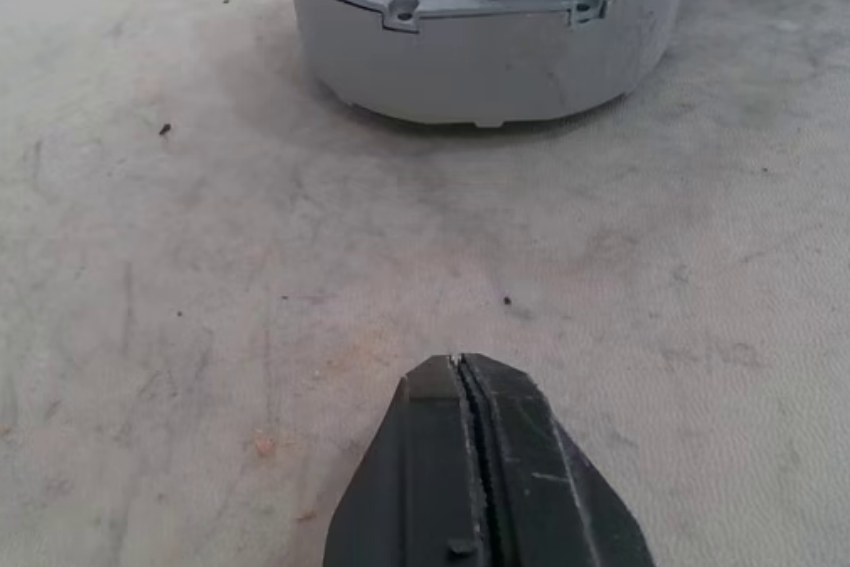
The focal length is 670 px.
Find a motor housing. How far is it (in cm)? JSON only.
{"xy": [485, 39], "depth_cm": 11.8}
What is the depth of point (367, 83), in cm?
13.2
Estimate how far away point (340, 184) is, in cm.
12.7
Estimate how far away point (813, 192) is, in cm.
11.5
